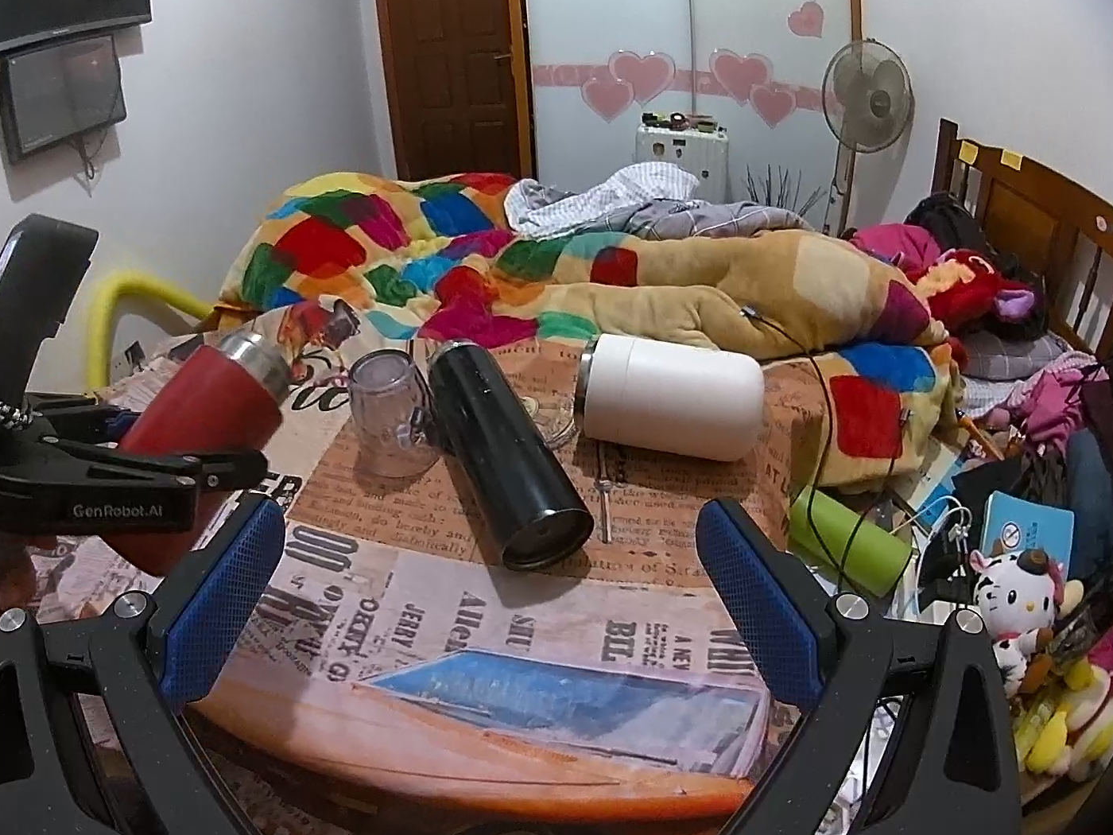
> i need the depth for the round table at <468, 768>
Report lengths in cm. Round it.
20
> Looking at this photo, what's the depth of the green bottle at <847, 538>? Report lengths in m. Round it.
0.39
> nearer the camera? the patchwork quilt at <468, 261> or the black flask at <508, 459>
black flask
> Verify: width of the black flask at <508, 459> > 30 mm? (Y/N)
Y
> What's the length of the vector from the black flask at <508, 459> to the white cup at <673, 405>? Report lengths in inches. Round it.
5
